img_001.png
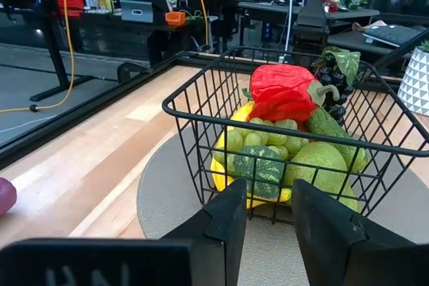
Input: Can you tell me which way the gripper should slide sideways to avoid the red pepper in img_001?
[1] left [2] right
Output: [1]
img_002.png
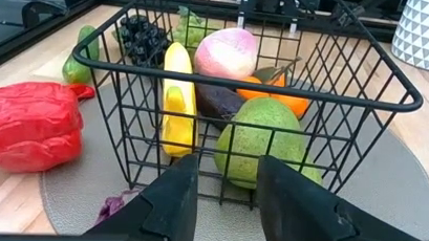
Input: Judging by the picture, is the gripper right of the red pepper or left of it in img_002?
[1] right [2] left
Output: [1]
